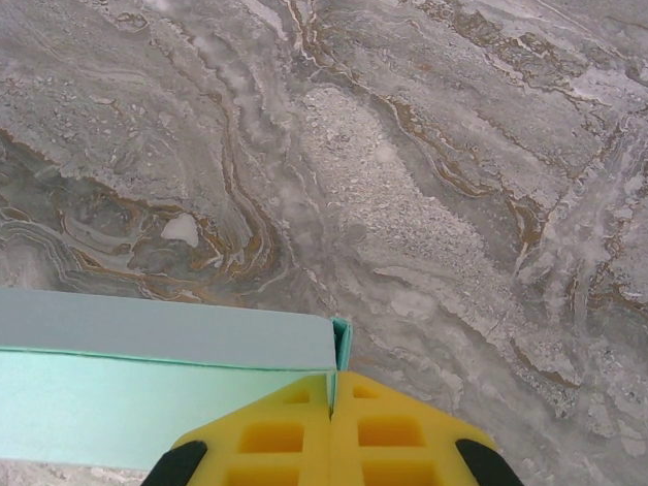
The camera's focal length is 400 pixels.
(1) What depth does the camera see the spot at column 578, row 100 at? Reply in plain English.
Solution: The z-distance from the camera to the spot at column 578, row 100 is 266 mm.
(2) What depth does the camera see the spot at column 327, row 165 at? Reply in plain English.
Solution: The z-distance from the camera to the spot at column 327, row 165 is 243 mm.
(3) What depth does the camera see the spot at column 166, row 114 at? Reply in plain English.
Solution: The z-distance from the camera to the spot at column 166, row 114 is 251 mm.
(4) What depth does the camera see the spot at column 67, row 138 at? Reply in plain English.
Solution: The z-distance from the camera to the spot at column 67, row 138 is 242 mm.
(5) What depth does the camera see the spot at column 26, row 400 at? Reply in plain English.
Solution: The z-distance from the camera to the spot at column 26, row 400 is 97 mm.
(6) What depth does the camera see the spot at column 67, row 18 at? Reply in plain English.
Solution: The z-distance from the camera to the spot at column 67, row 18 is 273 mm.
